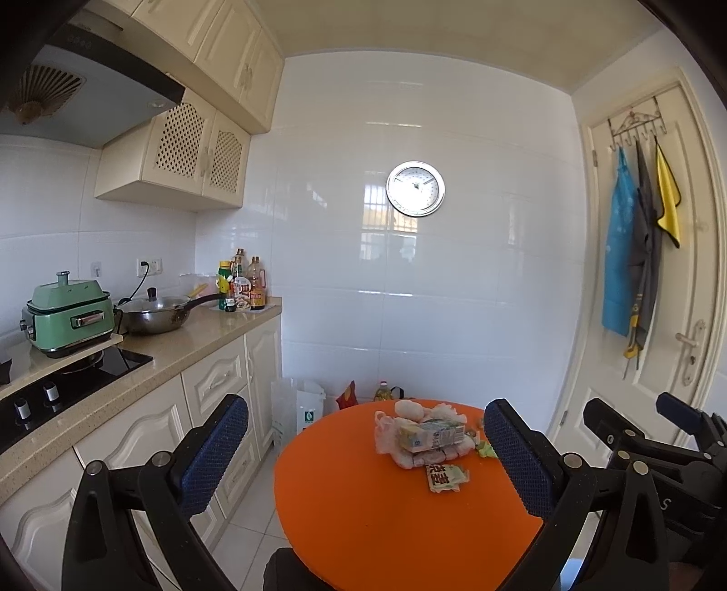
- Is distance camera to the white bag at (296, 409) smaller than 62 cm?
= No.
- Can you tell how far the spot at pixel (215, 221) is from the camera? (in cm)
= 160.8
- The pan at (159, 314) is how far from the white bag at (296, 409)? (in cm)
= 93.7
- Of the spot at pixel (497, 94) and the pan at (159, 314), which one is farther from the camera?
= spot at pixel (497, 94)
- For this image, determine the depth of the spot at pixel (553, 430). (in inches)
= 60.6
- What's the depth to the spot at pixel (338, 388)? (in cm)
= 172.7
